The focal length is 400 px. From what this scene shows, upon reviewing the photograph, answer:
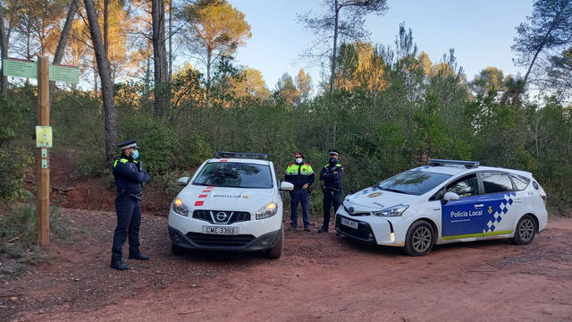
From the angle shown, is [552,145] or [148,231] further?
[552,145]

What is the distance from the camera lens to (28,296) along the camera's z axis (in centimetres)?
464

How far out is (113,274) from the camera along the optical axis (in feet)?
18.3

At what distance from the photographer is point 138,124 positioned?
12.6m

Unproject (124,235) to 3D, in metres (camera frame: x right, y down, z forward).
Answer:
(-2.37, 1.10, 5.86)

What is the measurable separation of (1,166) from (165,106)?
7311 millimetres

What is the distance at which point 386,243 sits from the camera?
275 inches

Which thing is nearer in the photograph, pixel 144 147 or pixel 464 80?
pixel 144 147

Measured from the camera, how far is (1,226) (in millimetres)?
6250

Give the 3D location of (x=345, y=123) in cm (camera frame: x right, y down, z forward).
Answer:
(241, -151, 1617)

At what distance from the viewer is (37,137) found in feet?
19.4

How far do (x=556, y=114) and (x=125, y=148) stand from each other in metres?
18.1

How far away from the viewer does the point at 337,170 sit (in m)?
9.05

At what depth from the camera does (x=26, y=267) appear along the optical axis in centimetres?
537

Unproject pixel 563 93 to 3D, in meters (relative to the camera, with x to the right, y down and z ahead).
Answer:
(15.82, -3.85, 22.72)

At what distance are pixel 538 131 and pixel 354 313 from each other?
54.9 feet

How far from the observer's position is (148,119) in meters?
12.7

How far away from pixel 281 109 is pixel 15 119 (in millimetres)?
8453

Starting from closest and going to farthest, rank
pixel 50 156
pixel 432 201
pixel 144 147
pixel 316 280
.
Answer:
pixel 316 280, pixel 432 201, pixel 144 147, pixel 50 156

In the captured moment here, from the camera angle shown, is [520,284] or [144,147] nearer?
[520,284]

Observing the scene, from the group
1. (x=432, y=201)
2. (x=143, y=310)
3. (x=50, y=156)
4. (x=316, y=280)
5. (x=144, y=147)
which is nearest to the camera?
(x=143, y=310)

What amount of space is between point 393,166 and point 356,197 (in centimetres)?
571

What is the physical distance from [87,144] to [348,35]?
13027 millimetres
